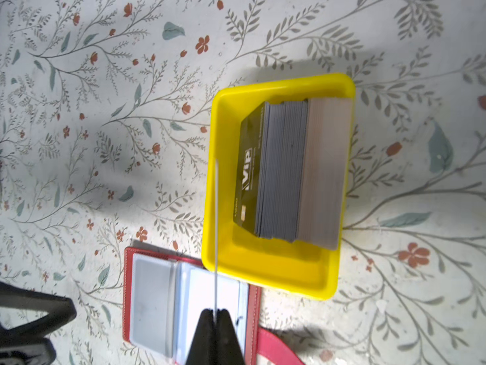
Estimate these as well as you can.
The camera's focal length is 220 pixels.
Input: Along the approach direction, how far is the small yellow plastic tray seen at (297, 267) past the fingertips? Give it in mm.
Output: 66 millimetres.
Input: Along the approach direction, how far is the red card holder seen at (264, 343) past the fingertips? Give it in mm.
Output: 56 millimetres.
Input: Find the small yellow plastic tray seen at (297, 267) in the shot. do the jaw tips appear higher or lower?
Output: Lower.
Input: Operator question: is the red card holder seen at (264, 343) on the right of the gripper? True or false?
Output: True.
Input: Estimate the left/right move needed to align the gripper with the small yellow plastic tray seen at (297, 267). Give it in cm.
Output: Right: 5.9 centimetres.
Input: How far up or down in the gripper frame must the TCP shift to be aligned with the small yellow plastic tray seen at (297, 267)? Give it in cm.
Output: Down: 3.3 centimetres.
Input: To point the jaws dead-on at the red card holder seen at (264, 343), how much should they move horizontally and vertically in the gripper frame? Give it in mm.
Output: Right: 38 millimetres, down: 102 millimetres.
